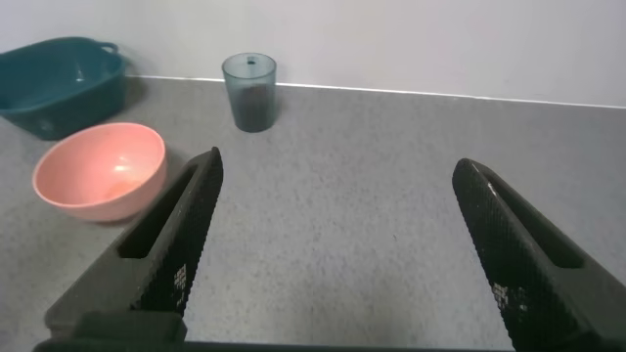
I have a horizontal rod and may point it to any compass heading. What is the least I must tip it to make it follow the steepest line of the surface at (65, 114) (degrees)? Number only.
70

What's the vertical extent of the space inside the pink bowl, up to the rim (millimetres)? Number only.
61

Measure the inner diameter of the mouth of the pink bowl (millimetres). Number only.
141

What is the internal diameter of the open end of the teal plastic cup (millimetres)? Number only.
97

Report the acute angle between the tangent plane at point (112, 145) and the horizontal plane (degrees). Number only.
59

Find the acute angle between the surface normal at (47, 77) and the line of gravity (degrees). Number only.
70

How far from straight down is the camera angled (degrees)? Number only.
44

